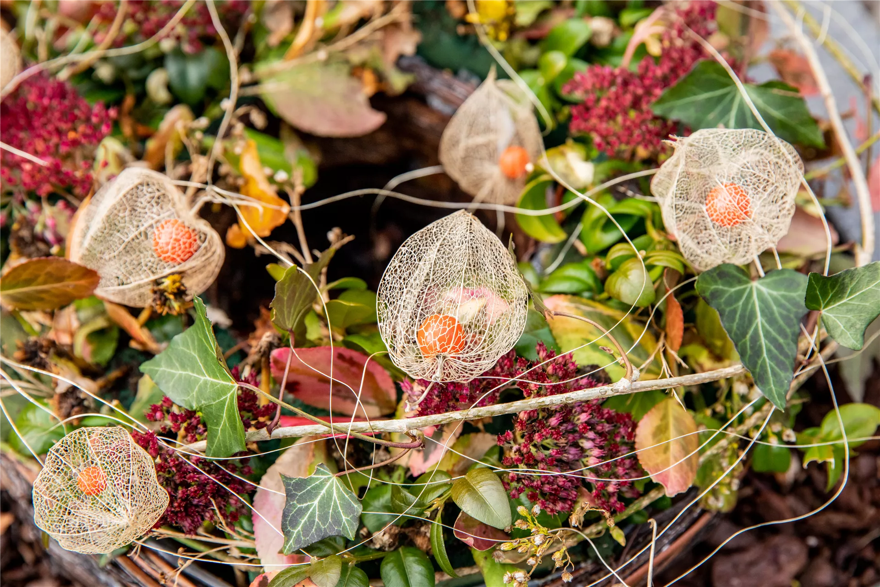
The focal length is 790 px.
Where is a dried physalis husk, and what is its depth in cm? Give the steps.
Location: (451, 300)
Opposite edges: (429, 379), (472, 216)
Apparent span = √((472 - 429)² + (379 - 216)²) = 169 px
Real span ≈ 5.1 cm
Depth = focal length × real span / apparent span = 790 × 5.1 / 169 = 23.8 cm
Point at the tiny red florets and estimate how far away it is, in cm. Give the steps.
Location: (569, 443)
Opposite edges: (539, 342), (598, 508)
Apparent span = √((598 - 539)² + (508 - 342)²) = 176 px
Real span ≈ 5.6 cm
Depth = focal length × real span / apparent span = 790 × 5.6 / 176 = 25.1 cm
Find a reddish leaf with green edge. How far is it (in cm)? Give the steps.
Location: (342, 377)
Opposite edges: (272, 360), (396, 399)
Apparent span = √((396 - 272)² + (399 - 360)²) = 130 px
Real span ≈ 4.5 cm
Depth = focal length × real span / apparent span = 790 × 4.5 / 130 = 27.3 cm
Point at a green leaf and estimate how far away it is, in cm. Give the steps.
Location: (730, 107)
Opposite edges: (665, 91), (815, 120)
Apparent span = √((815 - 665)² + (120 - 91)²) = 153 px
Real span ≈ 5.7 cm
Depth = focal length × real span / apparent span = 790 × 5.7 / 153 = 29.4 cm
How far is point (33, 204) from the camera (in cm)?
32.0
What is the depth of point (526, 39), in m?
0.36
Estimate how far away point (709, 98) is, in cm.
29.8
